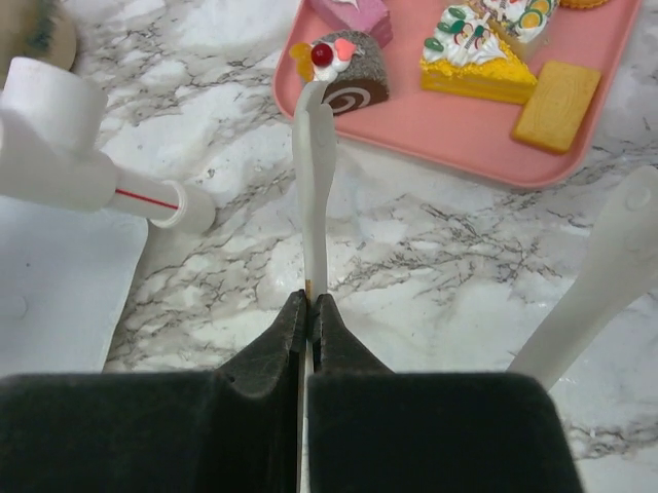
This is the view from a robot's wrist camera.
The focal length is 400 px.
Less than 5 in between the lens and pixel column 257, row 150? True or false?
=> false
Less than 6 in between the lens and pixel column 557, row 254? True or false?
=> false
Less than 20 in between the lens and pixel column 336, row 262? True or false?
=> true
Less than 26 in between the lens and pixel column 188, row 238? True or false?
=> true
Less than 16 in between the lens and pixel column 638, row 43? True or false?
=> true
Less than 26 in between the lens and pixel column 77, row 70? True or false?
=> true
